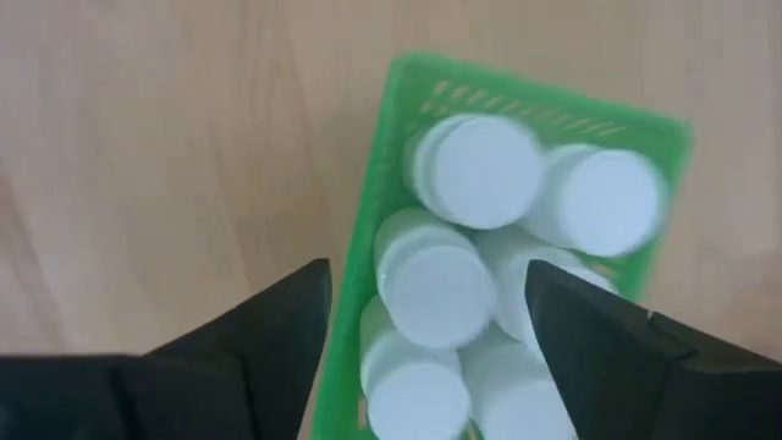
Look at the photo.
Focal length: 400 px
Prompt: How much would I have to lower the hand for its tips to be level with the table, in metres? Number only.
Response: 0.085

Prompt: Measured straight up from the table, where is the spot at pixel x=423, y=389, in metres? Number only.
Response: 0.079

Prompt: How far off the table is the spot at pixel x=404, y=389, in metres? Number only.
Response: 0.079

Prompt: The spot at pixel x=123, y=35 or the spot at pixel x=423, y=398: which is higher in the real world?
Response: spot at pixel x=423, y=398

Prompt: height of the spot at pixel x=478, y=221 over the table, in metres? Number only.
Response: 0.071

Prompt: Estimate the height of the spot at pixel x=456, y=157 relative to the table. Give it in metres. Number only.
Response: 0.070

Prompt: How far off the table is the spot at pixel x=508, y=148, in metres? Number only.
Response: 0.070

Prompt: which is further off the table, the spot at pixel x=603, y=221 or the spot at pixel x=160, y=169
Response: spot at pixel x=603, y=221

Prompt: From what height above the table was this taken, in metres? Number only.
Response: 0.189

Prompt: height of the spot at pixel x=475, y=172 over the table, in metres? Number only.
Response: 0.070

